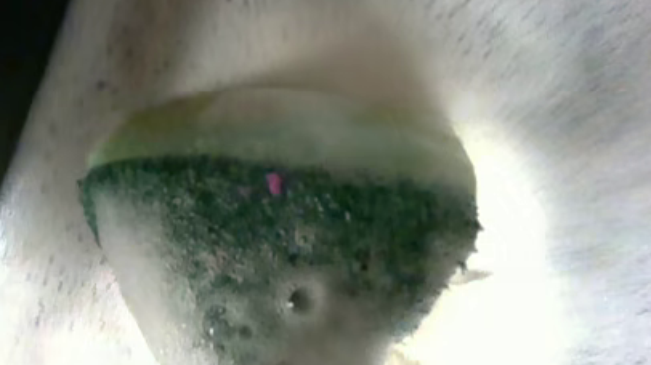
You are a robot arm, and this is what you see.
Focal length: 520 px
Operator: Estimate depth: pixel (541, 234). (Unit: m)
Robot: around 0.094 metres
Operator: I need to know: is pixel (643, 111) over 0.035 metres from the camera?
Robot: yes
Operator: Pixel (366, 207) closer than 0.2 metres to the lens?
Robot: yes
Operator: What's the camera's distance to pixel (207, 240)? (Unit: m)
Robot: around 0.069 metres
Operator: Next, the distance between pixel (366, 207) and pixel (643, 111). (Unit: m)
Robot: around 0.053 metres
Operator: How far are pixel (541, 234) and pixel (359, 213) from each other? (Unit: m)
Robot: around 0.043 metres
